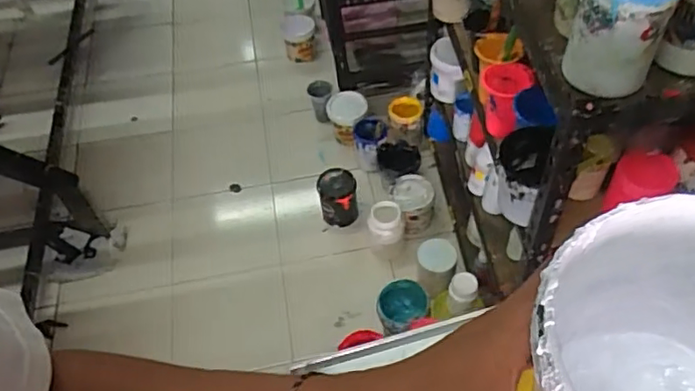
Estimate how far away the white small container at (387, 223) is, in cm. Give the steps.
Opposite edges: (385, 200), (385, 245)
Real span ≈ 12.0 cm
Span in pixels = 245 − 200 = 45 px
Focal length ≈ 590 px
Depth = focal length × real span / span in pixels = 590 × 12.0 / 45 = 157.3 cm
